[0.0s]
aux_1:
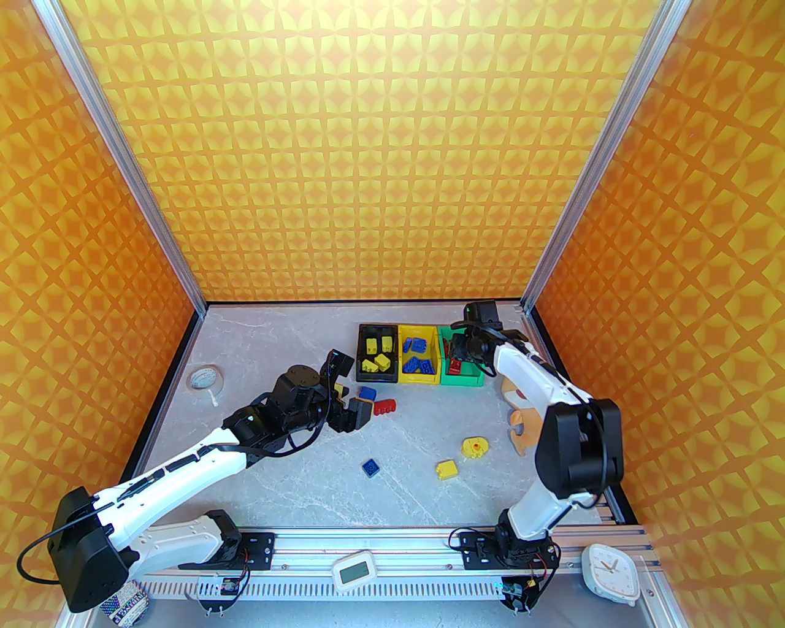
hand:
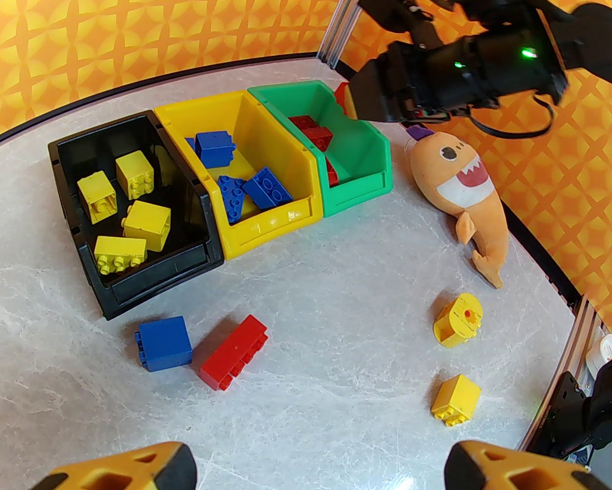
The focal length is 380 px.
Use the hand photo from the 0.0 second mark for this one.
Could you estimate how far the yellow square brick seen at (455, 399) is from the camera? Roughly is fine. Approximately 315 millimetres.
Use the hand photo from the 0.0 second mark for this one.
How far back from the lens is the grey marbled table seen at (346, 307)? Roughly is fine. Approximately 377 millimetres.
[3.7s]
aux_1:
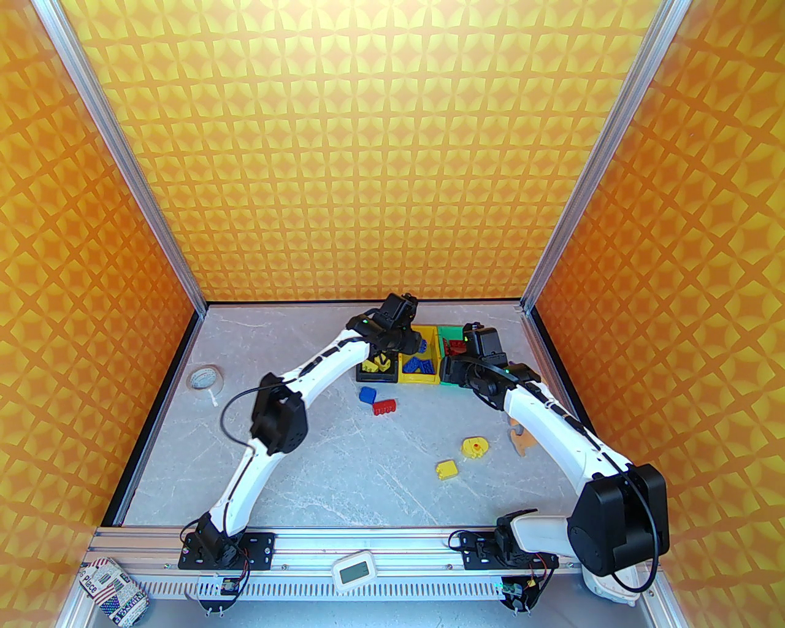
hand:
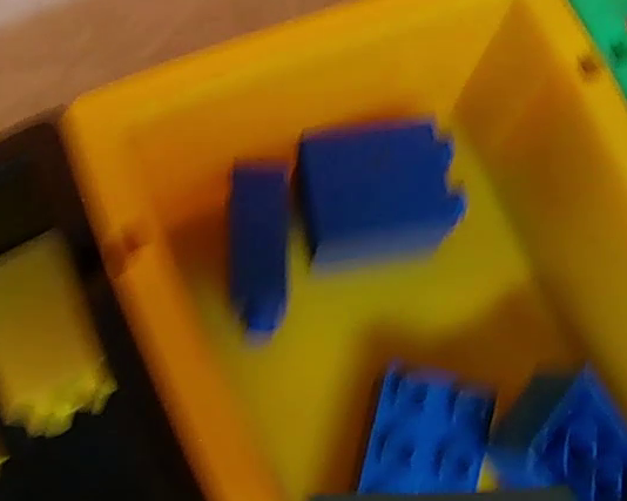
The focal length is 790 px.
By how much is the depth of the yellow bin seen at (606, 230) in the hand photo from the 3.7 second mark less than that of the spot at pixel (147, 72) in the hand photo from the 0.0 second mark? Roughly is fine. 328 millimetres.
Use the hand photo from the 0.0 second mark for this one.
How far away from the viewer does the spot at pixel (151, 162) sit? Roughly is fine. Approximately 376 millimetres.
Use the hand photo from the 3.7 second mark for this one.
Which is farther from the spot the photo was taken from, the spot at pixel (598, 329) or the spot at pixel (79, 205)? The spot at pixel (598, 329).
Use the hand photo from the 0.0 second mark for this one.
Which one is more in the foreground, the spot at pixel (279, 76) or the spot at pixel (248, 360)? The spot at pixel (248, 360).
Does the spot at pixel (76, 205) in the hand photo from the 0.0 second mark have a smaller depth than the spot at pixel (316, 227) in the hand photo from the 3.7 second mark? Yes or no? No.
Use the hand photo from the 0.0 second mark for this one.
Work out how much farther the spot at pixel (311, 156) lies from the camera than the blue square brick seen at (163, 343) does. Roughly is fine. Approximately 105 millimetres.
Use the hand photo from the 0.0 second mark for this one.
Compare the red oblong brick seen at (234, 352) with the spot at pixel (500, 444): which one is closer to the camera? The red oblong brick seen at (234, 352).
